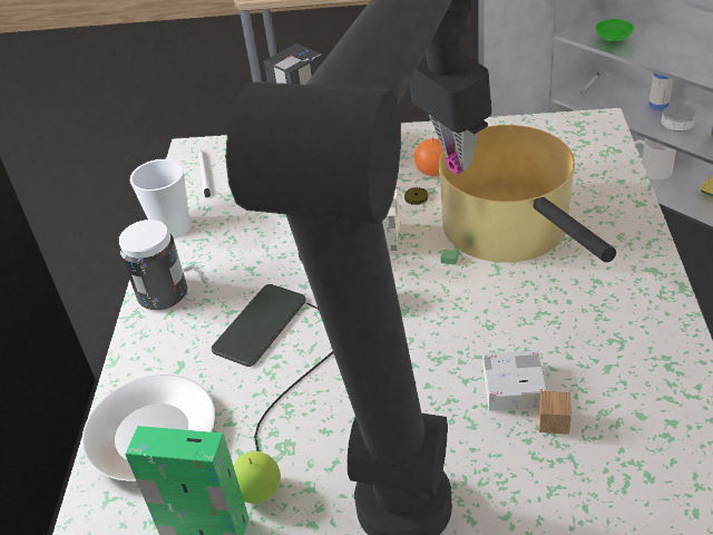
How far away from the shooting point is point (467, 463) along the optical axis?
1.066 m

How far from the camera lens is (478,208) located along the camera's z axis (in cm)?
127.3

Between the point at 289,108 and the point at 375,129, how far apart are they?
0.055m

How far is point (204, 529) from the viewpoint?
3.270ft

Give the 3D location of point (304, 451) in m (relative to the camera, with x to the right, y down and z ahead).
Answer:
(-0.064, 0.228, 1.100)

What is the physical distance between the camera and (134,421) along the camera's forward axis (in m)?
1.156

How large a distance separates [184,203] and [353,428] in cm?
61.8

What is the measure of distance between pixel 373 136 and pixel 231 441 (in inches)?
27.04

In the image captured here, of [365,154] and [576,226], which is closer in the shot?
[365,154]

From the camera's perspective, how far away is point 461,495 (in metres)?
1.033

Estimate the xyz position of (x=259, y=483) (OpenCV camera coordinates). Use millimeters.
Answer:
(-111, 246, 1016)

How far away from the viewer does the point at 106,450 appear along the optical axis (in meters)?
1.117

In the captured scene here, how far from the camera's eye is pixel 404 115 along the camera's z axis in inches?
114.05

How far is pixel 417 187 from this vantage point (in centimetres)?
147.2

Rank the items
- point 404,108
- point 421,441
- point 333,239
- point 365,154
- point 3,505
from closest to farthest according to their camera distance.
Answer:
1. point 365,154
2. point 333,239
3. point 421,441
4. point 3,505
5. point 404,108

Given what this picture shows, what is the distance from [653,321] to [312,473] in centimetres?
50.8

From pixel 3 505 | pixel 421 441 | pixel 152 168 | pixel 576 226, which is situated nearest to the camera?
pixel 421 441

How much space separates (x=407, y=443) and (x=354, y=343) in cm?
20.5

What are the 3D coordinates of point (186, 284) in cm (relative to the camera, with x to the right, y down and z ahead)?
(-25.5, 2.6, 133.5)

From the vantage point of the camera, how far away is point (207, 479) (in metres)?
0.927

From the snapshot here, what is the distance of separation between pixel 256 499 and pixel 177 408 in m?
0.204

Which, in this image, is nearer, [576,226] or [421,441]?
[421,441]

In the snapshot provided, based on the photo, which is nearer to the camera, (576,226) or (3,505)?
(576,226)
